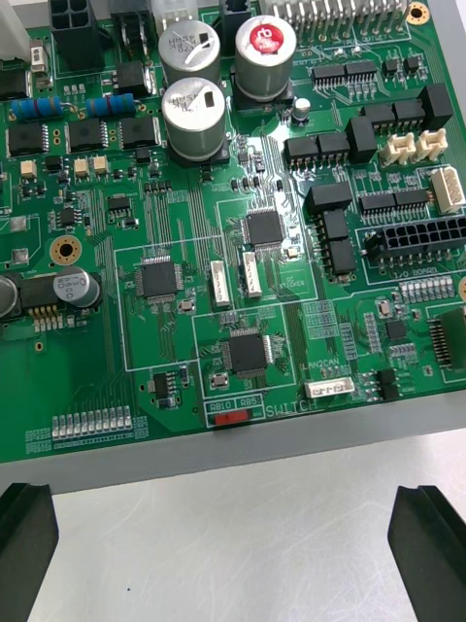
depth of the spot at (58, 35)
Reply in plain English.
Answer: The spot at (58, 35) is at a depth of 11.2 centimeters.
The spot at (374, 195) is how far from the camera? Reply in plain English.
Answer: The range from the camera to the spot at (374, 195) is 11.5 centimeters.
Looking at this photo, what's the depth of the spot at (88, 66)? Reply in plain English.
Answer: Along the camera's viewing axis, the spot at (88, 66) is 12.3 centimeters out.
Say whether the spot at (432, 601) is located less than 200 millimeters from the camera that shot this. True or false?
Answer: true
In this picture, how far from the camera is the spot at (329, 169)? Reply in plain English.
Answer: Along the camera's viewing axis, the spot at (329, 169) is 11.8 centimeters out.
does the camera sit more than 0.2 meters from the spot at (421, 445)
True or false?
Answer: true
